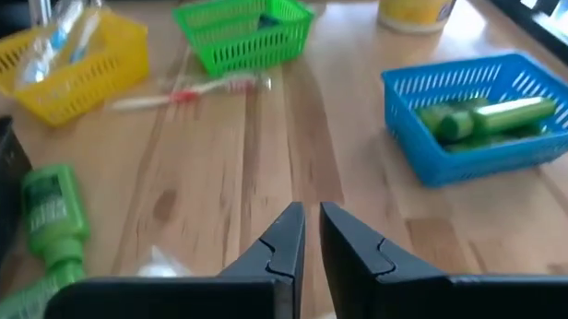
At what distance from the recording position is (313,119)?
316 millimetres

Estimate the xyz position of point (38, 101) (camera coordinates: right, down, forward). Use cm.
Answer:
(-23.7, -5.5, 28.7)

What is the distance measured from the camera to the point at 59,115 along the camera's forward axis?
0.31m

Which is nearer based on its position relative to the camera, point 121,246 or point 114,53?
point 121,246

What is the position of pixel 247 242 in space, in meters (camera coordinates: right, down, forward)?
(-0.027, 0.063, 0.226)

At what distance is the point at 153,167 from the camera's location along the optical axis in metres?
0.28

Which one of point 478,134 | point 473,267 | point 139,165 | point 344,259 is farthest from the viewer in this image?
point 139,165

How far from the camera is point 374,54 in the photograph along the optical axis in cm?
39.6

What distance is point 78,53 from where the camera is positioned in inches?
13.42

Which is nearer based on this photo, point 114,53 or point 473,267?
point 473,267

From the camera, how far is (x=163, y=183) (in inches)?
10.42

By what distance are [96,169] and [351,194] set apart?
23.5 centimetres

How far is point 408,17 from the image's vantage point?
41.5 cm

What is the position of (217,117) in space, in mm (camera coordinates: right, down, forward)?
(-72, -45, 322)

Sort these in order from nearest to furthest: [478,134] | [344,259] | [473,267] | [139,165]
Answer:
1. [344,259]
2. [473,267]
3. [478,134]
4. [139,165]

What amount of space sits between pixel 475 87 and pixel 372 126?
0.383ft

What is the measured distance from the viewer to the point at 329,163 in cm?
27.5

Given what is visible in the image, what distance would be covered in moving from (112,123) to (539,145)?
15.58 inches

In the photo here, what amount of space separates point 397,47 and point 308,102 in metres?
0.17

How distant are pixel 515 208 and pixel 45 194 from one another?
376mm

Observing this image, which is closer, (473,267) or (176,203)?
(473,267)

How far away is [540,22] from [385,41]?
8.63 inches

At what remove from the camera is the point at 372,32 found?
0.44 meters
